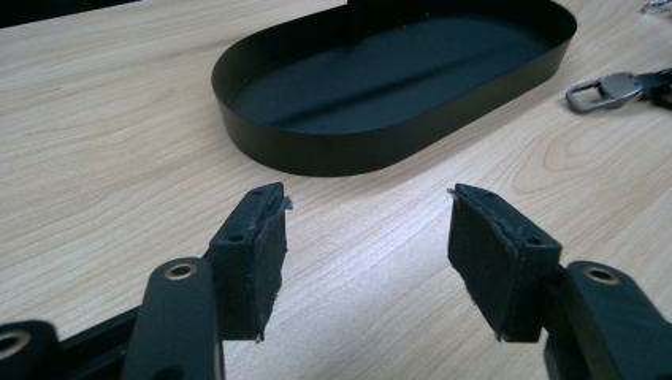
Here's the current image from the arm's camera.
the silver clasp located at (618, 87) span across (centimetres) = 2.1
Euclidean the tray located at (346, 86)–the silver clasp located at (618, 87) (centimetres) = 18.4
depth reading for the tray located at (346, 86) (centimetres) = 25.9
